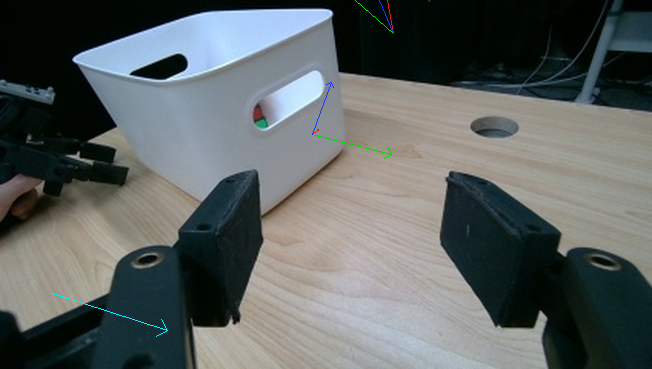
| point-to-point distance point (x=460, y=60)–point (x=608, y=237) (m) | 1.779 |
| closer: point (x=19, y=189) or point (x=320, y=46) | point (x=320, y=46) |
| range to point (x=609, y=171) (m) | 0.292 |
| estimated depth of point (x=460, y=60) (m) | 1.790 |
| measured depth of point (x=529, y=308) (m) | 0.073 |
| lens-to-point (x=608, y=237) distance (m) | 0.241 |
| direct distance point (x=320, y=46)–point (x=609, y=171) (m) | 0.278 |
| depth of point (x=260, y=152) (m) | 0.284 |
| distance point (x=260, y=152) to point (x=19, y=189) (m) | 0.294 |
